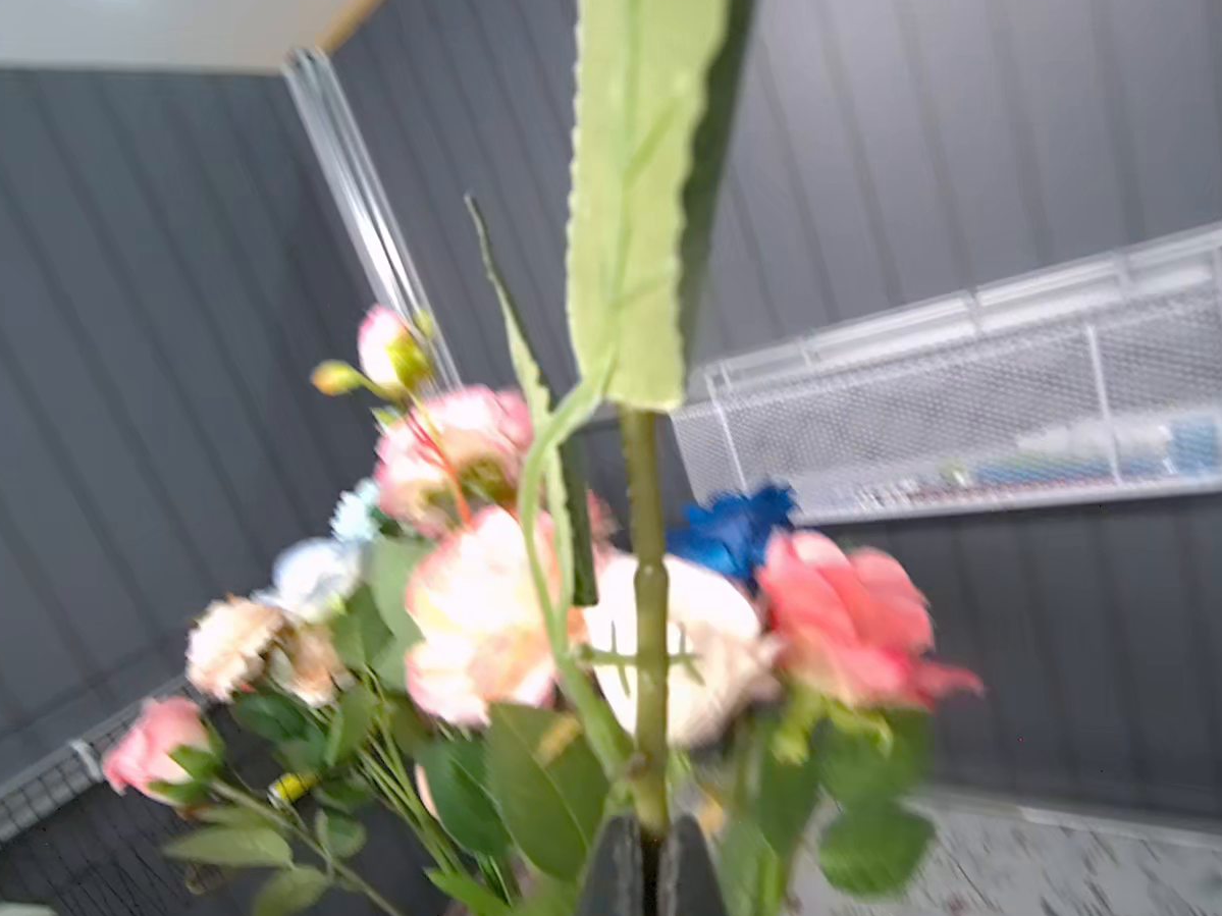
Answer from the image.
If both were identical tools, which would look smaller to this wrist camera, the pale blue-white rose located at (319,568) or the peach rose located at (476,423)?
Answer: the pale blue-white rose
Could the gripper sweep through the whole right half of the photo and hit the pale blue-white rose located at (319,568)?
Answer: no
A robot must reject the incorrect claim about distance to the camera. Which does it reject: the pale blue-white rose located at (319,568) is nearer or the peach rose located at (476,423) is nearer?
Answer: the pale blue-white rose is nearer
